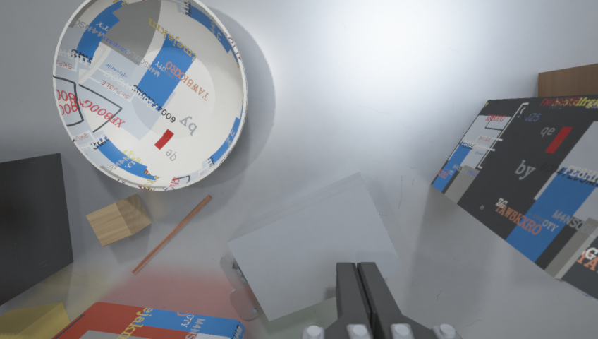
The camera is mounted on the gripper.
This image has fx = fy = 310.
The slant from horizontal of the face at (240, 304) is 0°.
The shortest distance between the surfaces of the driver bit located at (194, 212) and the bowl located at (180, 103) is 2.3 cm.
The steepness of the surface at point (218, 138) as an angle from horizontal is 35°.
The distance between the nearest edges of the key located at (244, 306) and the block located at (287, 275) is 0.7 cm.
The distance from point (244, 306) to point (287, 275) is 5.8 cm.
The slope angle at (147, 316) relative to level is 90°.
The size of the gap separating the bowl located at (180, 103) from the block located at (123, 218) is 1.9 cm.
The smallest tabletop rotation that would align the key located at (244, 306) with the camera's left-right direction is 61°.
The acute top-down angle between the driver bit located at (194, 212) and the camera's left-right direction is 44°.
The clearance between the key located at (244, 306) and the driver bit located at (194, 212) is 3.3 cm.
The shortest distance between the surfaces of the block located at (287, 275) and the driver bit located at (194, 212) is 2.5 cm.
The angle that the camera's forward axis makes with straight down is 13°.
